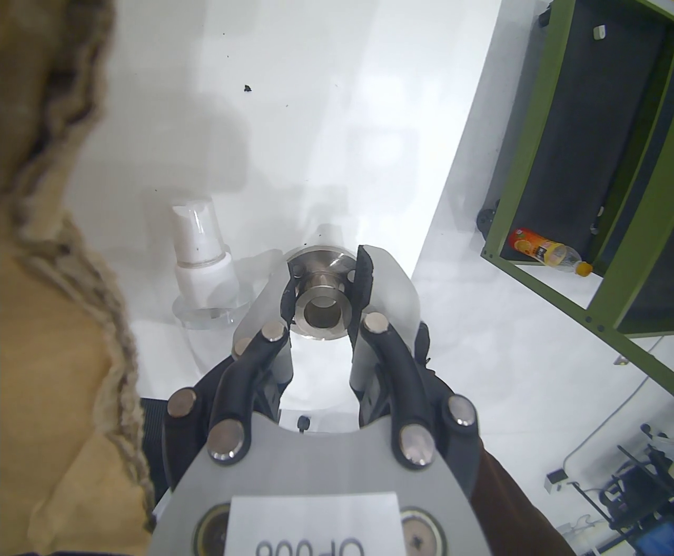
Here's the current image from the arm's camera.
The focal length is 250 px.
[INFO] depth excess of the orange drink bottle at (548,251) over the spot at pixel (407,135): 47.5 centimetres.
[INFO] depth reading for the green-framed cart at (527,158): 57.5 centimetres.
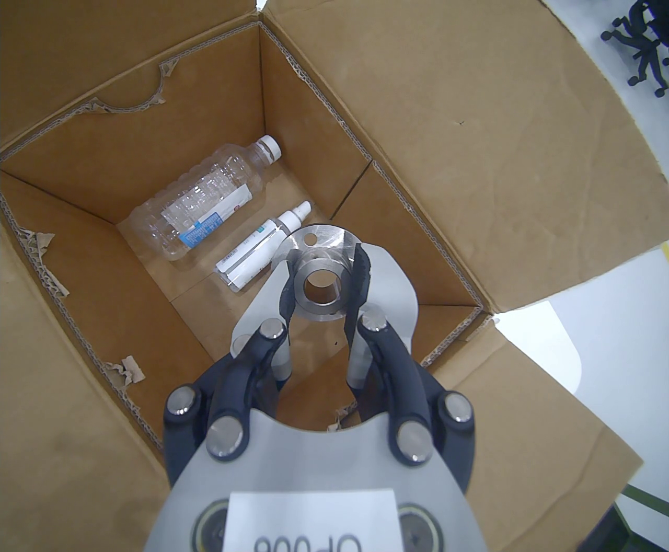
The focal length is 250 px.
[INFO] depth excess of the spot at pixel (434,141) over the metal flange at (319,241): 3.9 centimetres.
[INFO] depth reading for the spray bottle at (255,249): 28.6 centimetres.
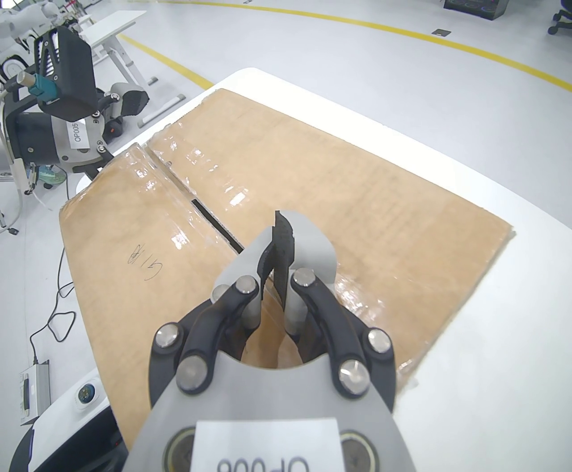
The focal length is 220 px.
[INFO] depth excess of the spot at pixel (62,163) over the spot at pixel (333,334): 15.6 centimetres.
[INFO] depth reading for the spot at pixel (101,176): 23.4 centimetres.
